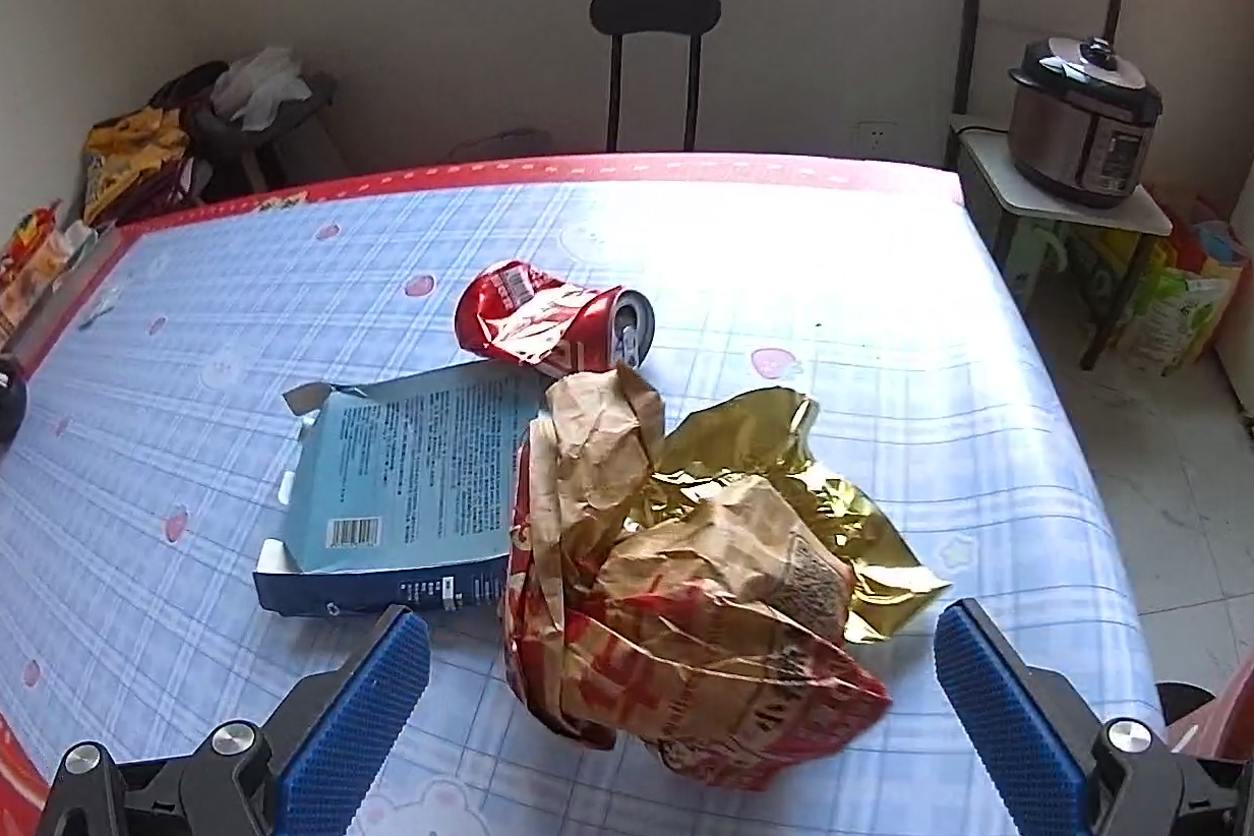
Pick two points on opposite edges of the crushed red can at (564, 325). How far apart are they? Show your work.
Actual size: about 10.7 cm
Edges: (459, 299), (650, 347)
Apparent size = sqrt((650 - 459)^2 + (347 - 299)^2) = 197 px
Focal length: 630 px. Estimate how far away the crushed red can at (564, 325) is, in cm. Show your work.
Depth = focal length * actual size / apparent size = 630 * 10.7 / 197 = 34.2 cm
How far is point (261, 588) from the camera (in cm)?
26.3
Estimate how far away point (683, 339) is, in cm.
36.1
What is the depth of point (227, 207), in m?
0.613
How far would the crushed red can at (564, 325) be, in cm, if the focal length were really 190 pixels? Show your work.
Depth = focal length * actual size / apparent size = 190 * 10.7 / 197 = 10.3 cm
